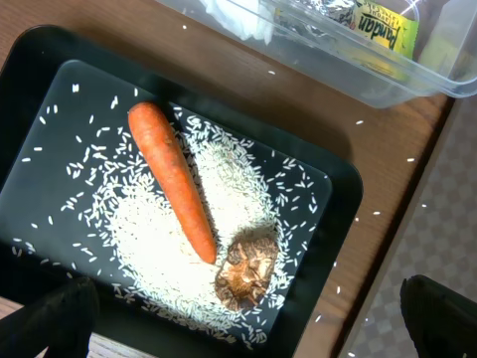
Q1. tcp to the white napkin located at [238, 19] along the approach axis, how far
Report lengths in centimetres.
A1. Around 20.0 centimetres to go.

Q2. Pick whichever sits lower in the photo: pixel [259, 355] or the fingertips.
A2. Pixel [259, 355] is lower in the photo.

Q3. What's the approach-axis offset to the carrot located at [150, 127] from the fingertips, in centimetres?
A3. Approx. 16.0 centimetres.

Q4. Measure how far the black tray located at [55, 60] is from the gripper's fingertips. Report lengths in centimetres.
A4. The gap is 25.3 centimetres.

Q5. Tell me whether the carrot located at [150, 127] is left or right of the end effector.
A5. left

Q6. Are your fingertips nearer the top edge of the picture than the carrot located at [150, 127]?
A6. No.

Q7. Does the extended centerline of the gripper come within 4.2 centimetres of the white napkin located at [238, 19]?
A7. no

